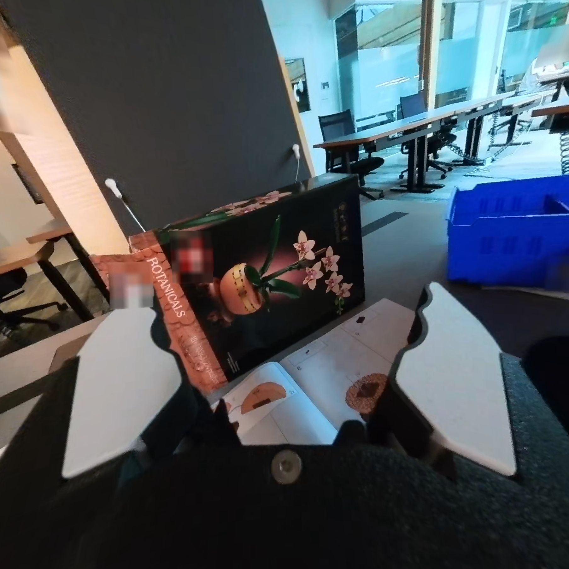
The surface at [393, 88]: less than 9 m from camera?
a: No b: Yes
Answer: b
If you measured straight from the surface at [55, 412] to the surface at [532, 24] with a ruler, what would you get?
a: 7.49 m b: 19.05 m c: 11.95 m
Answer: a
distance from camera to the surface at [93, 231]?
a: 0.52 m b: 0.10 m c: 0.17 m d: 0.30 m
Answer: d
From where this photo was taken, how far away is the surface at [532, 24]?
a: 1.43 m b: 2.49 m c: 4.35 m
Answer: c
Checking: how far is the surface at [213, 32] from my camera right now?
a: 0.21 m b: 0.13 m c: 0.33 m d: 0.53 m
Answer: c
